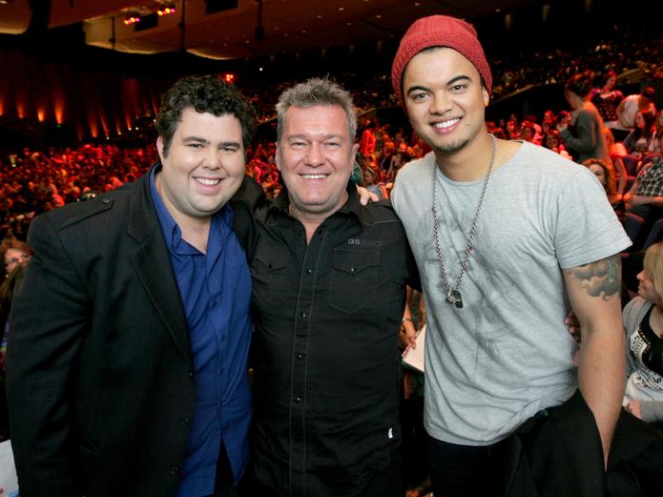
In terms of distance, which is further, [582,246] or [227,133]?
[227,133]

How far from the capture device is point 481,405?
5.12ft

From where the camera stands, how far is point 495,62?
19.3 metres

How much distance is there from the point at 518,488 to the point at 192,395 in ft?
2.98

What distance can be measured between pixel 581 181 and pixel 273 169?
8609mm

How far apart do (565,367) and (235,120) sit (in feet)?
4.02

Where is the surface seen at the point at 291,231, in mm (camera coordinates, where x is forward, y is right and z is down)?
(1779, -138, -59)

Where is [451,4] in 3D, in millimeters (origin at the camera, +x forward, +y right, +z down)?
(17438, 4037, -8217)

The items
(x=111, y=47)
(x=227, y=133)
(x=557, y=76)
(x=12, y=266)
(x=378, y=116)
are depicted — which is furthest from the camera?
(x=111, y=47)

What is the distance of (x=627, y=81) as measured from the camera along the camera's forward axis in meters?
11.2

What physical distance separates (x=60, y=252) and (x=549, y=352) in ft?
4.47

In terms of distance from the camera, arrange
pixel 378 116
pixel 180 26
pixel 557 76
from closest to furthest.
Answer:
pixel 557 76, pixel 378 116, pixel 180 26

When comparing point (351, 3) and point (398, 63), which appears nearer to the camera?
point (398, 63)

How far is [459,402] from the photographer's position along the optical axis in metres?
1.60

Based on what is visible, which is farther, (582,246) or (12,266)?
(12,266)

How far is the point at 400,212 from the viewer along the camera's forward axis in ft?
5.86

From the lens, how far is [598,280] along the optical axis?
4.44 feet

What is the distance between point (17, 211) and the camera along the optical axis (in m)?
11.4

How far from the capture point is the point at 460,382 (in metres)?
1.60

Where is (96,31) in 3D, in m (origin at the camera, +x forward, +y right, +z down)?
(26.49, -12.23, -11.34)

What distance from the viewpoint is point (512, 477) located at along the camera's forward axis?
1.28 meters

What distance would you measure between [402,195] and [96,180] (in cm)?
1690

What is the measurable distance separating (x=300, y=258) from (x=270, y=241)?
14cm
